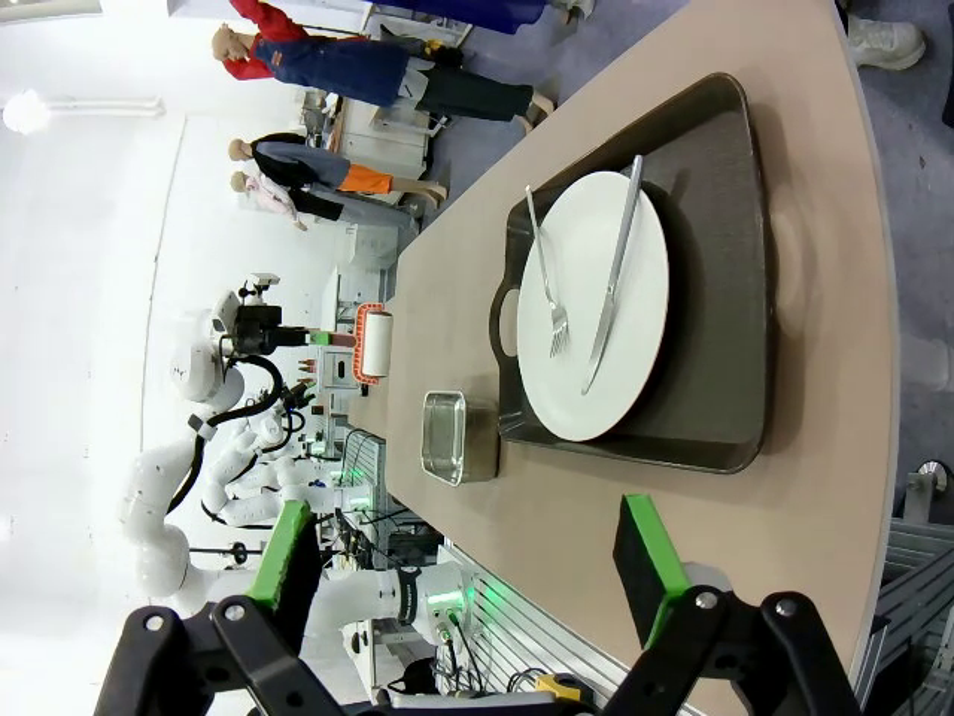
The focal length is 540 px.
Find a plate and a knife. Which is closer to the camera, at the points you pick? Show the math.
Plate: at (582, 224), depth ≈ 52.8 cm
Knife: at (607, 313), depth ≈ 47.5 cm
Comparison: 47.5 < 52.8
Closer: knife
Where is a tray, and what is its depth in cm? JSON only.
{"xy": [696, 418], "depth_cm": 38.6}
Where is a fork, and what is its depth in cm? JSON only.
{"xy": [558, 313], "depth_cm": 56.0}
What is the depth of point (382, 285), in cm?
585.5
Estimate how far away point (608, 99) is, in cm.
52.4
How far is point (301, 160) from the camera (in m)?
3.537
